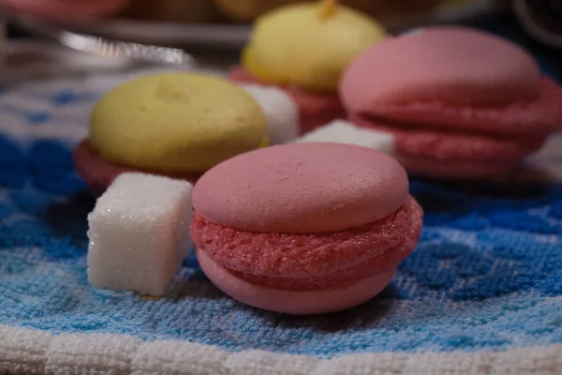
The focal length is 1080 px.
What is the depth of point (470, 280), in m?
0.200
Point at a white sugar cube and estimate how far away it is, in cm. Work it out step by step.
Pixel: (140, 233)
Endpoints: (115, 289), (164, 177)
Size in pixels = sqrt((164 - 115)**2 + (289 - 177)**2) = 122 px
Real size ~ 2.2 cm
Distance from the camera = focal length * real size / size in pixels = 1080 * 2.2 / 122 = 19.5 cm
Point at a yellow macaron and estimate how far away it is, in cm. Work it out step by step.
Pixel: (176, 123)
Endpoints: (90, 127), (264, 119)
Size in pixels = sqrt((264 - 90)**2 + (127 - 119)**2) = 174 px
Real size ~ 3.5 cm
Distance from the camera = focal length * real size / size in pixels = 1080 * 3.5 / 174 = 21.7 cm
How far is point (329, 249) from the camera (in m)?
0.180
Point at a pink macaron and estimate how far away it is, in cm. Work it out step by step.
Pixel: (303, 226)
Endpoints: (191, 233), (421, 217)
Size in pixels = sqrt((421 - 191)**2 + (233 - 217)**2) = 231 px
Real size ~ 4.0 cm
Distance from the camera = focal length * real size / size in pixels = 1080 * 4.0 / 231 = 18.7 cm
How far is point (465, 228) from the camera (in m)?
0.223
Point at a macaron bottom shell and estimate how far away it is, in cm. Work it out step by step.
Pixel: (292, 296)
Endpoints: (210, 279), (378, 292)
Size in pixels = sqrt((378 - 210)**2 + (292 - 279)**2) = 169 px
Real size ~ 2.9 cm
Distance from the camera = focal length * real size / size in pixels = 1080 * 2.9 / 169 = 18.5 cm
